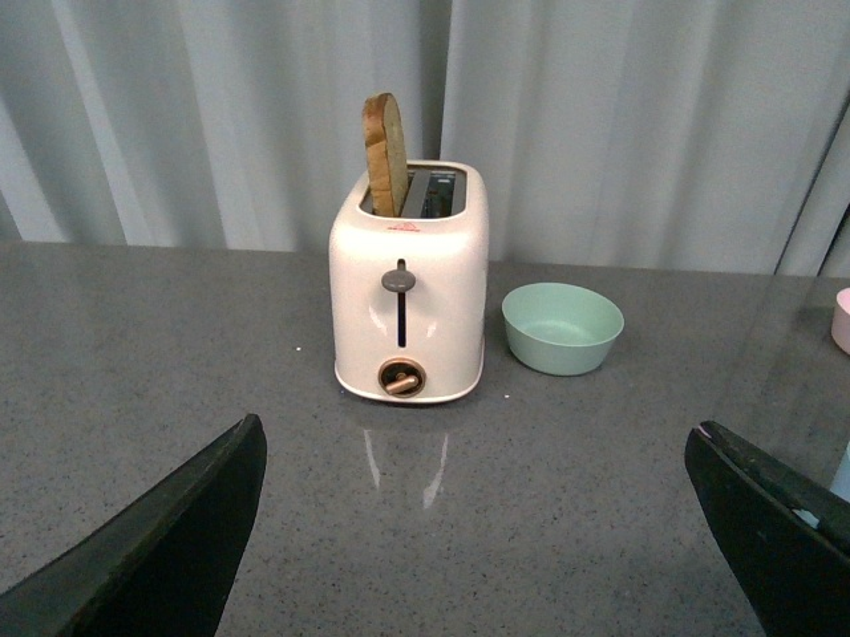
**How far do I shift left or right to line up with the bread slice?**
left 42 millimeters

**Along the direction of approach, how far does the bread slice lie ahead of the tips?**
~362 millimeters

